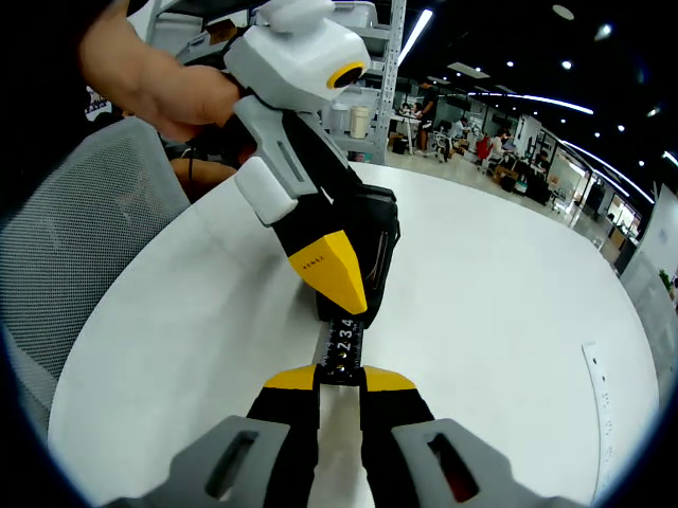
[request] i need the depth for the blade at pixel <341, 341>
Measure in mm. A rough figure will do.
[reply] I'd say 130 mm.
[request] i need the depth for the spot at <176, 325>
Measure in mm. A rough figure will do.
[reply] I'd say 140 mm.
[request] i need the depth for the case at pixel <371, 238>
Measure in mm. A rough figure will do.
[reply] I'd say 130 mm.
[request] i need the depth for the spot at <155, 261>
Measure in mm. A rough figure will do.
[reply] I'd say 188 mm.
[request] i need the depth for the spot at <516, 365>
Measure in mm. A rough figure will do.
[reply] I'd say 137 mm.
